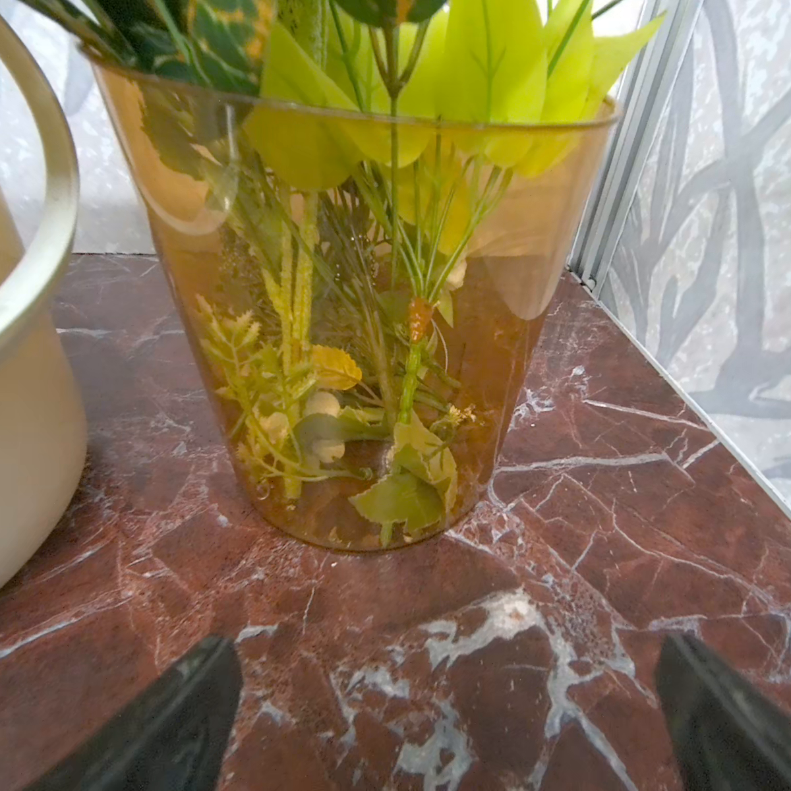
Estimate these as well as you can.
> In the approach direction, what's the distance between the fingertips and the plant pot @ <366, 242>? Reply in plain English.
Looks like 0.056 m.
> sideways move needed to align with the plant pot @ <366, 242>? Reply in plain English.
About 0.021 m left, I think.
